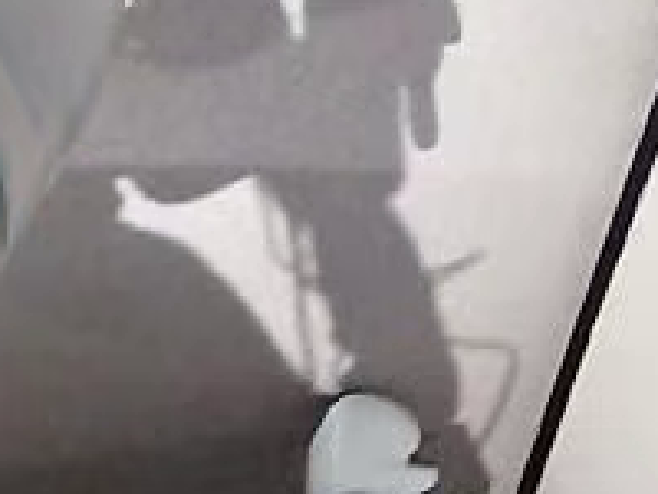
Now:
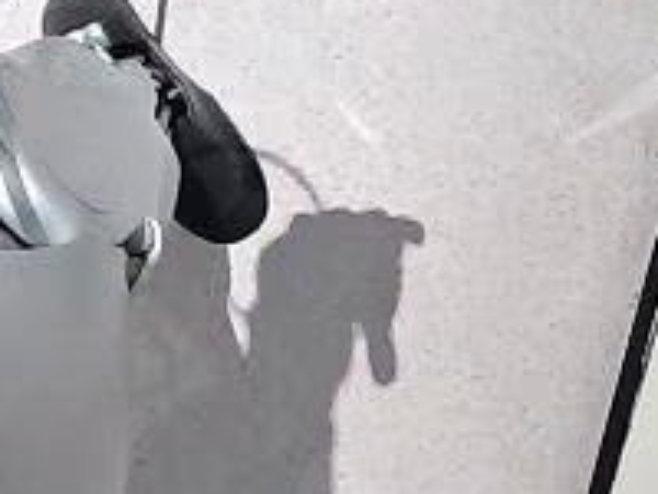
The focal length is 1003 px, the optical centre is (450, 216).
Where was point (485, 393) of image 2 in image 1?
[549, 5]
